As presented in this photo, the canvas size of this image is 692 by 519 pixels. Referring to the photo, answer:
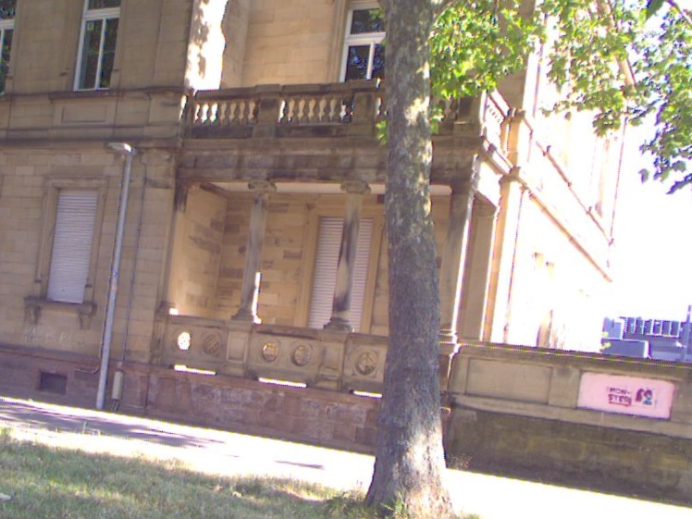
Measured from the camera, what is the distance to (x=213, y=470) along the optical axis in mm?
9588

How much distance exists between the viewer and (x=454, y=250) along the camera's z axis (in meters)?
14.0

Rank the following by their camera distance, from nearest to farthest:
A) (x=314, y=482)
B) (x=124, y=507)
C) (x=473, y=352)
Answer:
(x=124, y=507) → (x=314, y=482) → (x=473, y=352)

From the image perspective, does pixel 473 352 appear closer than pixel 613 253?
Yes

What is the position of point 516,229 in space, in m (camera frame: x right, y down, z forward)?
(2.76, -0.43, 16.18)

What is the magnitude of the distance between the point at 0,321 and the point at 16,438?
744 centimetres

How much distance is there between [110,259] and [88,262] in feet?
2.29

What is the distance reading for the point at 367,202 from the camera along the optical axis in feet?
54.1

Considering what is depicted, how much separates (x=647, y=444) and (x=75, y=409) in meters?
9.01

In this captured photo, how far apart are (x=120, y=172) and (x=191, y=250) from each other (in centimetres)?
185

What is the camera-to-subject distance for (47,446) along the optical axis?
965 centimetres

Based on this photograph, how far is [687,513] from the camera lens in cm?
1146

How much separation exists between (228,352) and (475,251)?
4346 millimetres

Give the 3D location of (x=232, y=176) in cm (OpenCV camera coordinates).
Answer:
(-193, -136, 1555)

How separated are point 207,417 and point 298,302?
2904 mm

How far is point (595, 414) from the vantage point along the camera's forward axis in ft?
42.9

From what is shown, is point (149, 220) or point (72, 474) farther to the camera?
point (149, 220)

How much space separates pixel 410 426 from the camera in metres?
8.02

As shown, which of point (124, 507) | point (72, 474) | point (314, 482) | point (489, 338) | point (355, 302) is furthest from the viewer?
point (355, 302)

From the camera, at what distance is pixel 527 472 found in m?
13.2

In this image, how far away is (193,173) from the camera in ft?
52.0

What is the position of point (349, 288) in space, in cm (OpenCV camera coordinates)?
(2, 44, 1456)
